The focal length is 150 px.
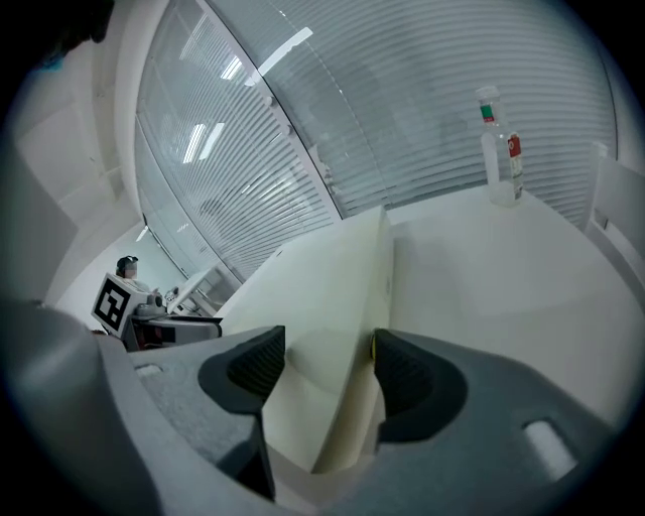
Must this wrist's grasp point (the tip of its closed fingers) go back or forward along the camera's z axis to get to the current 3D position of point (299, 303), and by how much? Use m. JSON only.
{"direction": "forward", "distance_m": 0.022}

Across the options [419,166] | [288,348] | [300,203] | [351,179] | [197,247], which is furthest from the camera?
[197,247]

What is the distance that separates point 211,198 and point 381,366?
3.202 ft

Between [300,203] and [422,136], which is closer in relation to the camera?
[422,136]

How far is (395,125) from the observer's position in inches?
11.14

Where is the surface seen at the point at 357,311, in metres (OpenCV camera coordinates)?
(0.022, 0.040, 0.101)

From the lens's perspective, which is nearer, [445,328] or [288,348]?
[288,348]

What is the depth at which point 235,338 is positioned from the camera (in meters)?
0.069

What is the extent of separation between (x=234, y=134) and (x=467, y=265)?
0.749 m

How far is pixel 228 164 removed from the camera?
0.524 m

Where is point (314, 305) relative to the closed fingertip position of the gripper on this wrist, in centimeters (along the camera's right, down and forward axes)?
(-0.1, -1.1, 1.3)

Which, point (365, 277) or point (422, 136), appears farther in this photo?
point (422, 136)

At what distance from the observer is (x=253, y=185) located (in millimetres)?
551

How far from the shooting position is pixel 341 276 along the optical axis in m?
0.127

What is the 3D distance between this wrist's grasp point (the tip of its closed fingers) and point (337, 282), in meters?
0.038

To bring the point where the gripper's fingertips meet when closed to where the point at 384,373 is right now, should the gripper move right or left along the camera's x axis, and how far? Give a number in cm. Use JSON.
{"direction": "right", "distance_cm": 4.2}

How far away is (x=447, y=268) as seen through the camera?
17.8cm

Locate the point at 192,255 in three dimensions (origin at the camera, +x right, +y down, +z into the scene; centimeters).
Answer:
(-153.3, 2.0, 145.0)

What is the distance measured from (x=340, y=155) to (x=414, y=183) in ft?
0.710

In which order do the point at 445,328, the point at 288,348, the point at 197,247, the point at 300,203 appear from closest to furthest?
the point at 288,348, the point at 445,328, the point at 300,203, the point at 197,247

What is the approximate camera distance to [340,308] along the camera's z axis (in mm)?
108

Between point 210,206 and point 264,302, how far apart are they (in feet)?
2.962

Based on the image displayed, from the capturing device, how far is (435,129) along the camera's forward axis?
0.820 feet

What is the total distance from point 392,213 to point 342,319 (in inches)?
14.16

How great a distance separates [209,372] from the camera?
3.9 cm

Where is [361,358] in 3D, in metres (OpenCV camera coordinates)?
(0.024, 0.068, 0.087)

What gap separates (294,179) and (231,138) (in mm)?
320
